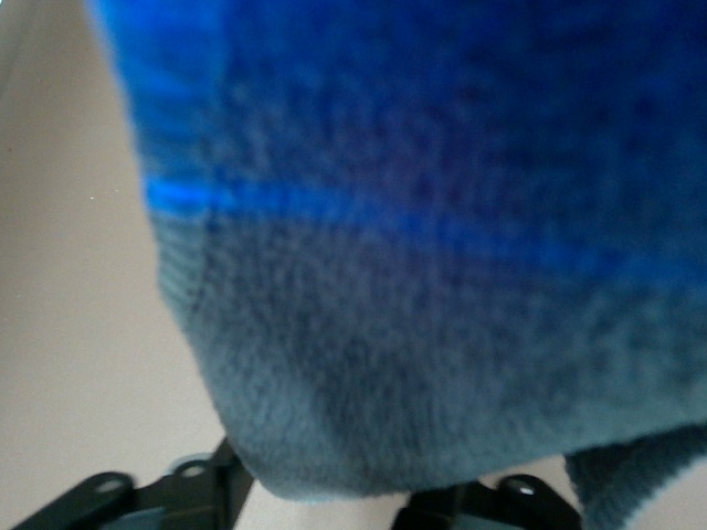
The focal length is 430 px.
[request] depth check: the spot at x=95, y=247 beyond the spot at x=281, y=207? Yes or no?
[reply] yes
[request] depth check: the spot at x=513, y=64 beyond the spot at x=0, y=299? Yes or no?
[reply] no
[request] Given 0.06 meters, is the spot at x=652, y=421 nearer the camera than that? Yes or no?
[reply] no
[request] Need depth of the spot at x=414, y=182 from the camera.
[reply] 0.084 meters or so.
[request] Checking: how far is the spot at x=588, y=123 from my camera right now?
[reply] That's 0.076 meters.
[request] Measure the straight-line distance from the spot at x=95, y=247 to the spot at x=652, y=421.
[reply] Close to 0.440 meters.
